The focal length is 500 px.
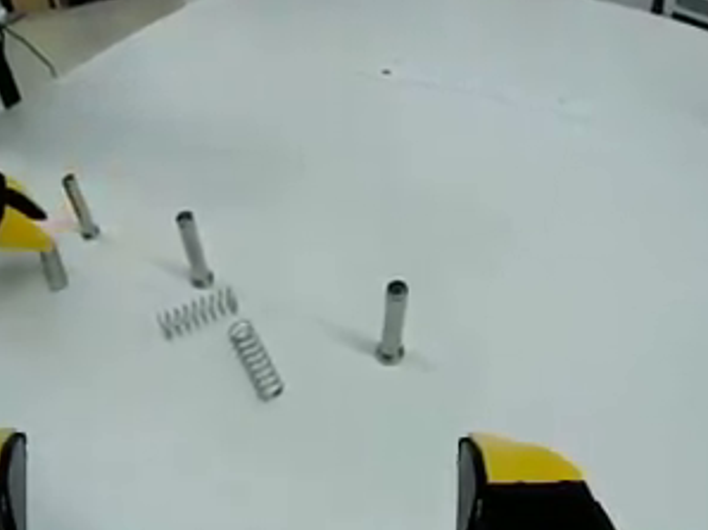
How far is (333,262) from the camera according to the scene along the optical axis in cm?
35.5

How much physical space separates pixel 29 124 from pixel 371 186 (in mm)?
457

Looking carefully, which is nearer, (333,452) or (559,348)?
(333,452)

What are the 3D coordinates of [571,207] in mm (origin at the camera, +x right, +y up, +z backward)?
(187, 43, -398)

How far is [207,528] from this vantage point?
0.723 feet

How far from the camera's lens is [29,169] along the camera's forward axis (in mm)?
455

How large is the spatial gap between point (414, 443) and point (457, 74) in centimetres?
46.3

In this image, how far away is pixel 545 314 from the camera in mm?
320

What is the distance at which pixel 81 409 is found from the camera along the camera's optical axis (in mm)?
263

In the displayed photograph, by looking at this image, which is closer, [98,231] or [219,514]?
[219,514]

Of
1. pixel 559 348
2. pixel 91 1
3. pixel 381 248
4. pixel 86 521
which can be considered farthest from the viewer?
pixel 91 1

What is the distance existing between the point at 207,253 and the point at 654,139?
19.03 inches

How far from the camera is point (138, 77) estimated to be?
0.613 meters

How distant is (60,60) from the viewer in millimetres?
2776

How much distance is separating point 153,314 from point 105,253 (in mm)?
85

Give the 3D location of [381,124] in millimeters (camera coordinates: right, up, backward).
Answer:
(31, 138, -492)

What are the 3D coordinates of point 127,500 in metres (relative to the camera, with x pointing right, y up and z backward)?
(-0.112, -0.128, -0.226)

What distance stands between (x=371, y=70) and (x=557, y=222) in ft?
1.056

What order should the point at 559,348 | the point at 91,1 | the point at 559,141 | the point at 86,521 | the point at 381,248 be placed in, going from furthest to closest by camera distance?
the point at 91,1 → the point at 559,141 → the point at 381,248 → the point at 559,348 → the point at 86,521

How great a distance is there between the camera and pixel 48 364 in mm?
283

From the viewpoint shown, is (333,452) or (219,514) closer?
(219,514)

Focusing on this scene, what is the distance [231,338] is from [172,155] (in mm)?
241

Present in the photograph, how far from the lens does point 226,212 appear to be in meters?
0.396
